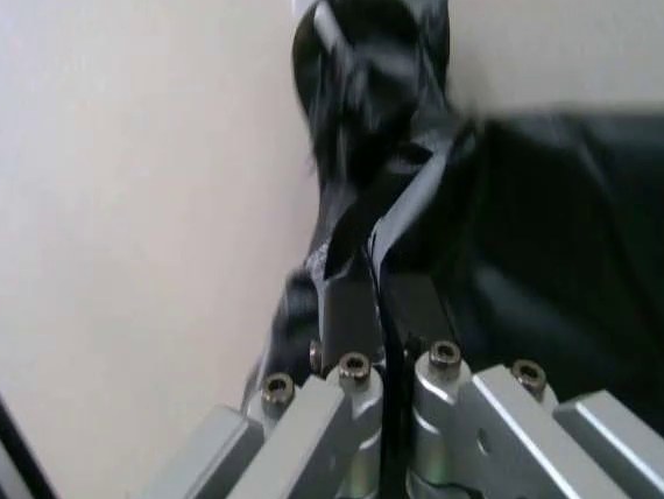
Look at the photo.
### the point at x=523, y=30 or the garbage bag @ x=394, y=213 nearer to camera
Answer in a sentence.
The garbage bag @ x=394, y=213 is the nearer one.

### Can you tell if the point at x=87, y=447 is more than 100 cm away from the camera?
Nope.

### What distance separates the point at x=227, y=261 from the camera, in cm? Round it. Answer in a sentence.
Its depth is about 29 cm.

### Tell me how far into the scene the point at x=106, y=26 sits, measured from the camera. Use cm. Round it. Answer in a sentence.
The depth is 28 cm.

### Checking: how far is the garbage bag @ x=394, y=213 from the point at x=523, y=30, in cm? Round it. Answer in a sentence.
I'd say 11 cm.

### If I'm looking through this camera, how far away is the point at x=176, y=184, in cm? Round it. Answer in a sentence.
It's about 29 cm away.

### How much more remote from the camera is the point at x=538, y=68 than the point at x=390, y=46, in cm? Round it. Answer in a sentence.
Depth difference is 3 cm.

